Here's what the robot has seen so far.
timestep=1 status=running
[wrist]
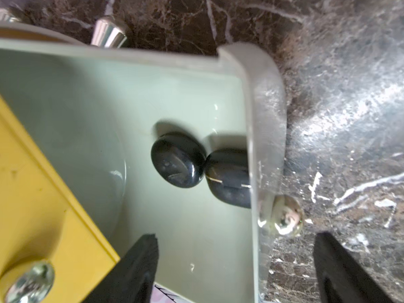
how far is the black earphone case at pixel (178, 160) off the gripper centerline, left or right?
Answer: left: 4.3 cm
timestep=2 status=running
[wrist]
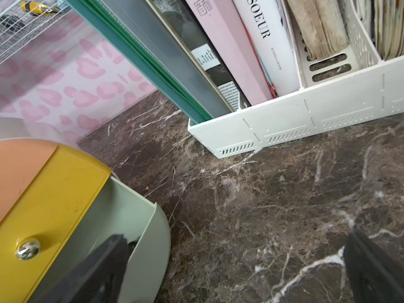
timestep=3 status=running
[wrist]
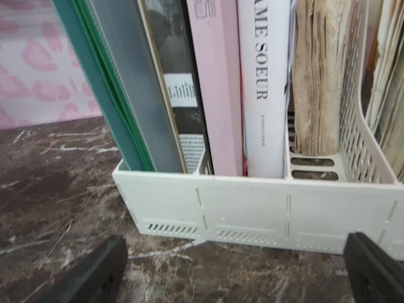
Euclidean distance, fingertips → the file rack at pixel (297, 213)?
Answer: about 12.0 cm
